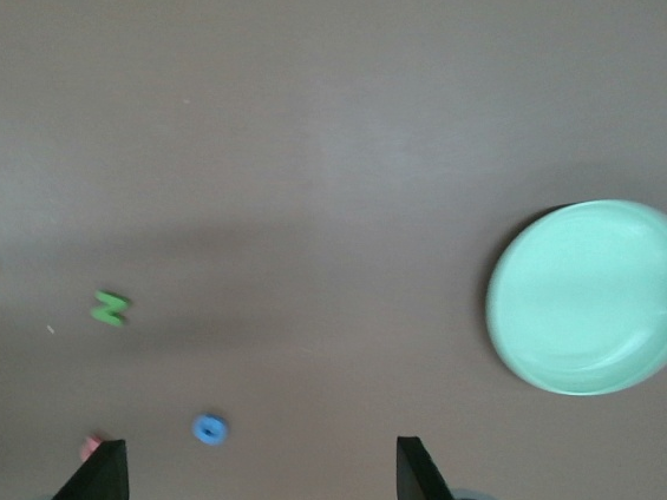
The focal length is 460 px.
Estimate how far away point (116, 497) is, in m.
0.139
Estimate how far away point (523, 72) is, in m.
0.430
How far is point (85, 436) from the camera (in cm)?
51.0
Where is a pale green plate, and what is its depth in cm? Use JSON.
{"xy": [576, 301], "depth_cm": 46.6}
